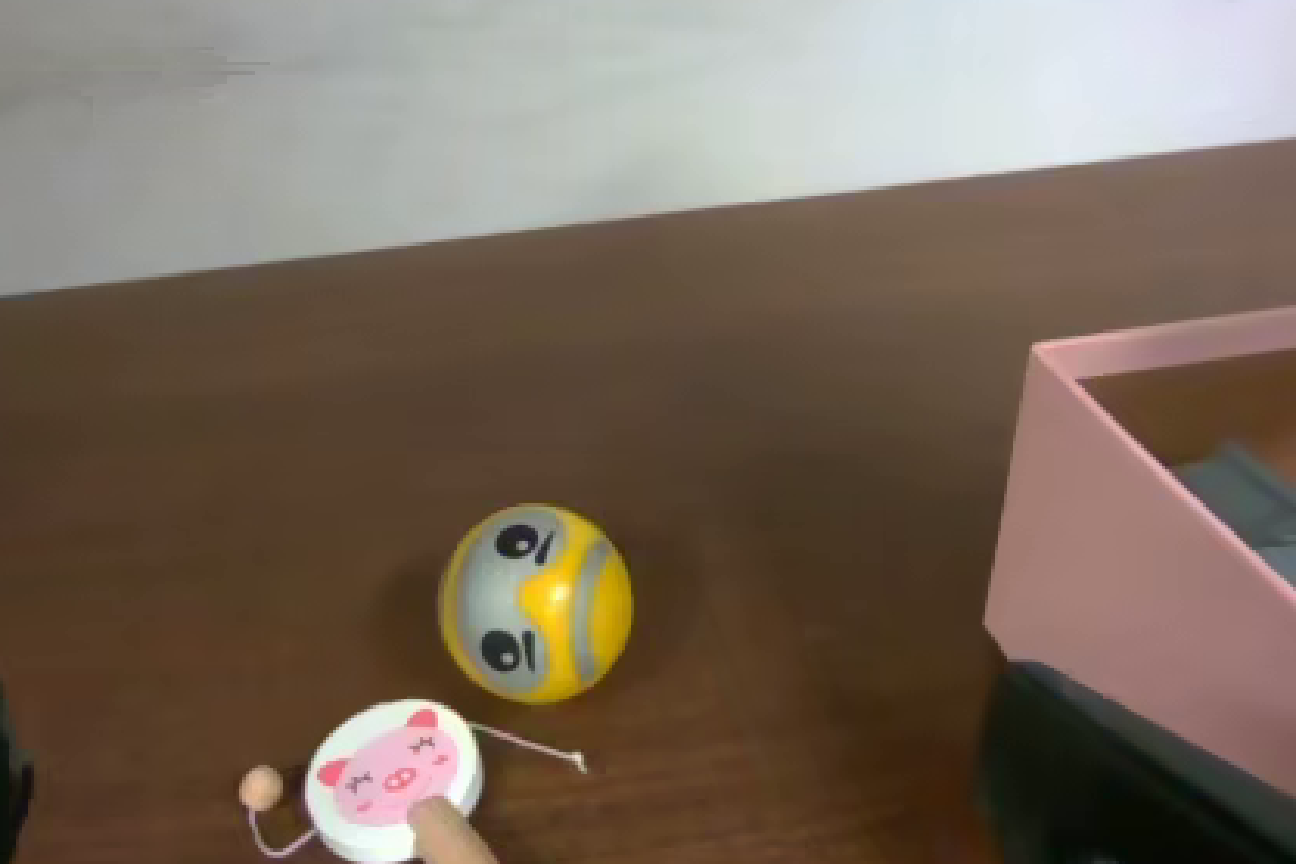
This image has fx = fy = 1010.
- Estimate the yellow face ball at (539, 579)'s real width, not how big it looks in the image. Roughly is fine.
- I'd estimate 6 cm.
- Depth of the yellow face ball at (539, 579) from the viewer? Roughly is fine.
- I'd say 28 cm.
